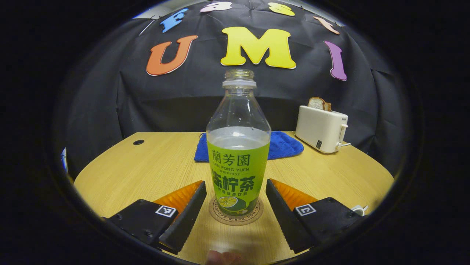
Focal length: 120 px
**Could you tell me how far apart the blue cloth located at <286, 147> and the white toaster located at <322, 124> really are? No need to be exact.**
15 cm

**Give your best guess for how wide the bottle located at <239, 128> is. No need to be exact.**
5 cm

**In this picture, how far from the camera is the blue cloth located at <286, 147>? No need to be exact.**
32 cm

